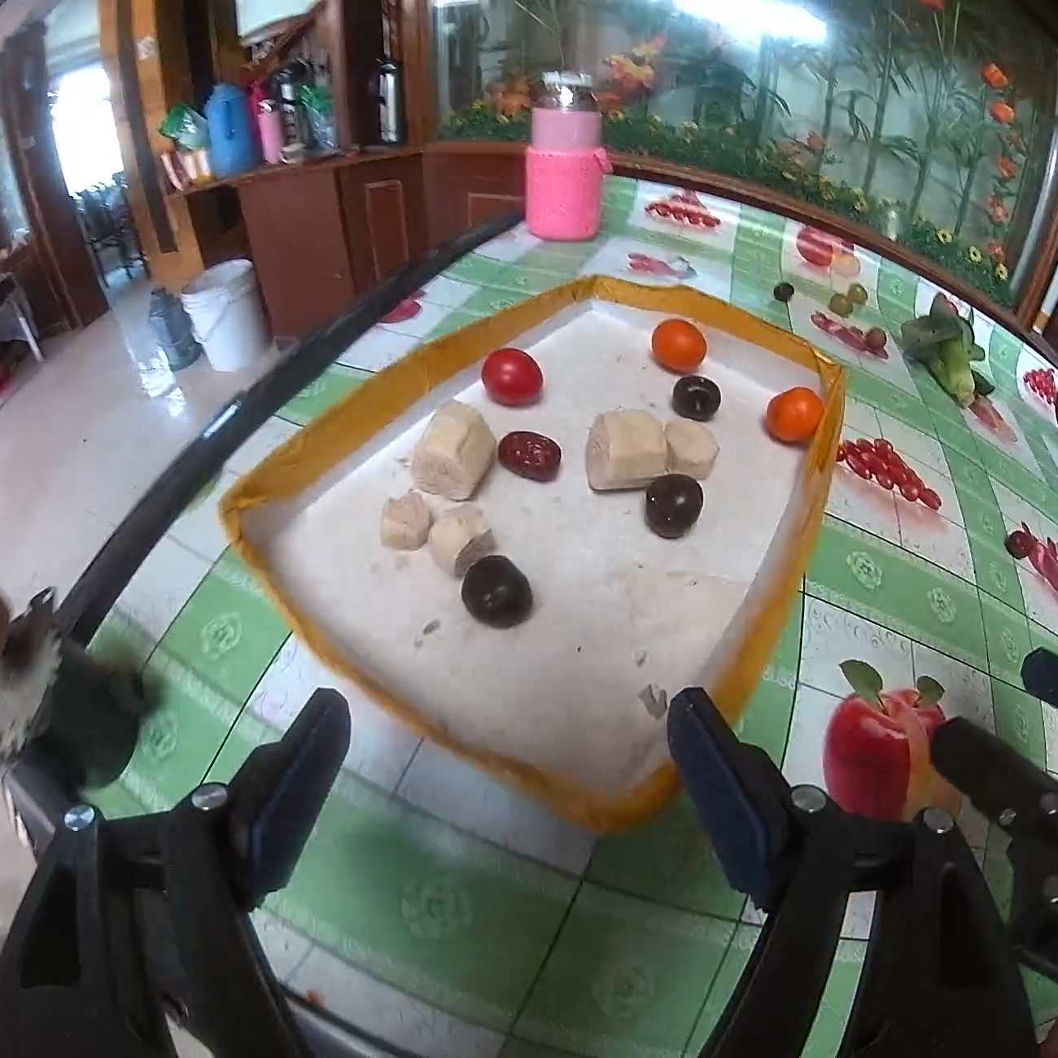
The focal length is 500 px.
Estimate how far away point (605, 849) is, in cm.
14.0
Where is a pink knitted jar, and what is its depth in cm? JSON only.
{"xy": [565, 163], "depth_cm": 35.6}
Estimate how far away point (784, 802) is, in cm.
6.8
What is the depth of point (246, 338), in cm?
152.3
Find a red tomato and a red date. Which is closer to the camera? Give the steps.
Red tomato: at (510, 376), depth ≈ 24.4 cm
Red date: at (530, 455), depth ≈ 22.0 cm
Comparison: 22.0 < 24.4
Closer: red date
